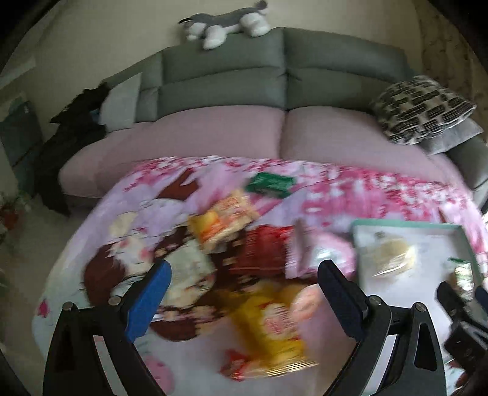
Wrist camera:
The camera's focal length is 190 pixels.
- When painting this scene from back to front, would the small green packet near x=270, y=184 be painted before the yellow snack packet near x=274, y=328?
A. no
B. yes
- B.
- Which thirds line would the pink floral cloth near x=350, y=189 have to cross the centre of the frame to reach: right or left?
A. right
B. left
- B.
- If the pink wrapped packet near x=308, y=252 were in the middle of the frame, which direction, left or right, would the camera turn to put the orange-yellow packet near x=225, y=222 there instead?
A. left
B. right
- A.
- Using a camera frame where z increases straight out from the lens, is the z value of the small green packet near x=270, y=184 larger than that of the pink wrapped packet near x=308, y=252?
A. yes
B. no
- A.
